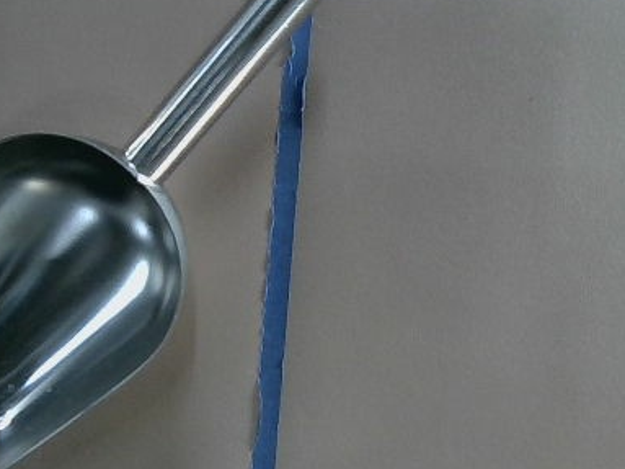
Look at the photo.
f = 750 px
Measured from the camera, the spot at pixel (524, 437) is 317mm away.
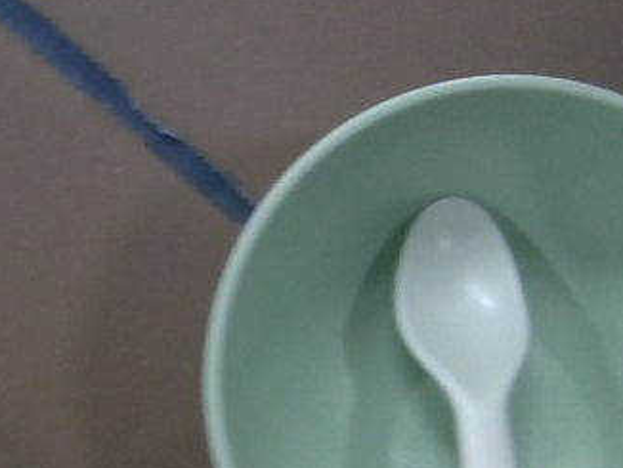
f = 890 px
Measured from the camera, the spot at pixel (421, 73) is 250mm away.
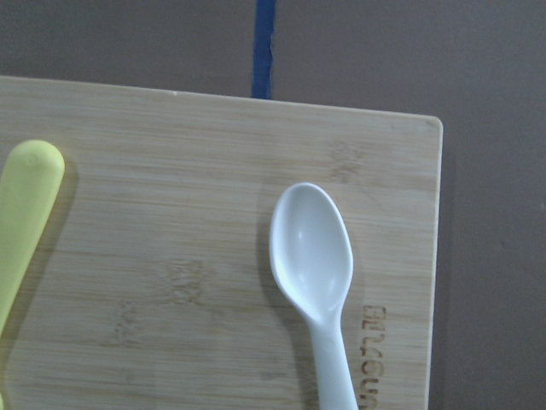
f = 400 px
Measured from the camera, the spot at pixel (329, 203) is 171mm away.
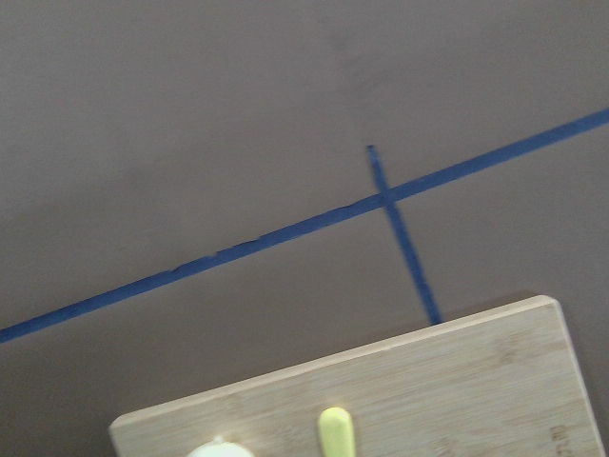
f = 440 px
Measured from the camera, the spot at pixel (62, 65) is 320mm away.
